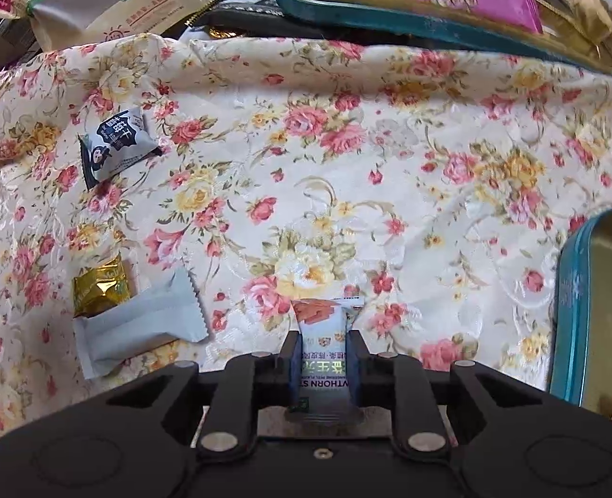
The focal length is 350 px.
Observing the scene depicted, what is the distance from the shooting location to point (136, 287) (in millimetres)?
192

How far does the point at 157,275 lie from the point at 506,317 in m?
0.195

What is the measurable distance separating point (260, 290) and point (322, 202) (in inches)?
2.36

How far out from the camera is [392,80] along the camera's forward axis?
20.9 centimetres

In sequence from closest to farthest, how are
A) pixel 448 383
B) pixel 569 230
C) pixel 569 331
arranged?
pixel 448 383 → pixel 569 331 → pixel 569 230

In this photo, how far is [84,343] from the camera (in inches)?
6.46

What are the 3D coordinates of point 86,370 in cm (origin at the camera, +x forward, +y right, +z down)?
(15.7, -12.0, 6.4)

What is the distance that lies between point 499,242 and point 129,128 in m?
0.244

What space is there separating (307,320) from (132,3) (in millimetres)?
292

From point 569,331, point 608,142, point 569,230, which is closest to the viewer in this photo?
point 569,331

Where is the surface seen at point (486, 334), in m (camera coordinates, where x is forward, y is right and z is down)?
(0.161, 0.092, 0.044)

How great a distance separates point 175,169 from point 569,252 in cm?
24.6

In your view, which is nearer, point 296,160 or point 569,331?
point 569,331

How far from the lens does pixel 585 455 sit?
0.040 meters

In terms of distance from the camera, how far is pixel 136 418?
5.9 centimetres

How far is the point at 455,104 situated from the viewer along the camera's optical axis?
217 millimetres

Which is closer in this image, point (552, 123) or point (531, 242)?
point (531, 242)

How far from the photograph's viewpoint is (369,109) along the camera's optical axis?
22.3 centimetres

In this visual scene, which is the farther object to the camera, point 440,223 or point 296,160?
point 296,160

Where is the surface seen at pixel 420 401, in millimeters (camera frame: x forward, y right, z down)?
(69, 25, 33)

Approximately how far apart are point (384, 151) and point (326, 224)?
0.061 metres

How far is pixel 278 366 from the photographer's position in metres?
0.100

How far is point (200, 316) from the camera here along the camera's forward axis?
0.559 ft
